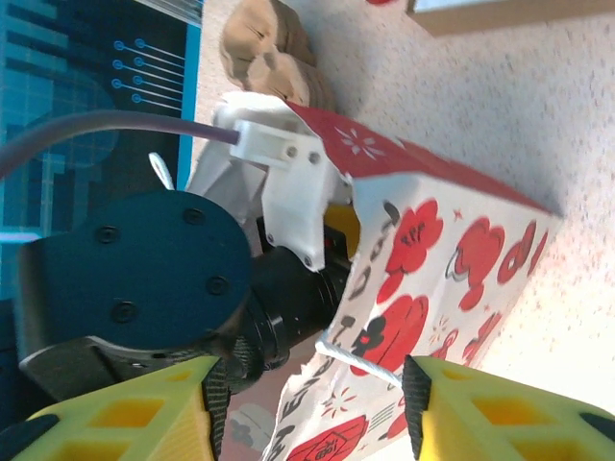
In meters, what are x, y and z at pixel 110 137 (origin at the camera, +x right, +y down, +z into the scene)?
(-0.392, -0.191, 0.736)

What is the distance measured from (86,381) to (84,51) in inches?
30.39

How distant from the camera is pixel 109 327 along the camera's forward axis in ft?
0.34

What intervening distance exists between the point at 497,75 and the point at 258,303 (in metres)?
0.31

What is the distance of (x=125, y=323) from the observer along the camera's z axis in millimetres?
104

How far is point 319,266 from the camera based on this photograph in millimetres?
205

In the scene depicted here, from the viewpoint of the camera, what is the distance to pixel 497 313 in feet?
0.98

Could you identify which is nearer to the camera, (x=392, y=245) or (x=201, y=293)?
(x=201, y=293)

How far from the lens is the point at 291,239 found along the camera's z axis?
21.5 centimetres

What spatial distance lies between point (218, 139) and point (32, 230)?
2.131 feet

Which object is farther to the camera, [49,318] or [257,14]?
[257,14]

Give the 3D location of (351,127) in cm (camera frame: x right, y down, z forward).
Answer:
(2.1, -5.3, 18.6)

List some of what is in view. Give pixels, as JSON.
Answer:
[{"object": "white string handle", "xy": [360, 363]}]

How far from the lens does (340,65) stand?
1.596 ft

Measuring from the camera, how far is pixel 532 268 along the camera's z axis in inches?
12.16

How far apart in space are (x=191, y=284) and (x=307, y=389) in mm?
94

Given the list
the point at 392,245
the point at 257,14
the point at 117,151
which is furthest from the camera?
the point at 117,151

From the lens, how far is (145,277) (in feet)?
0.37
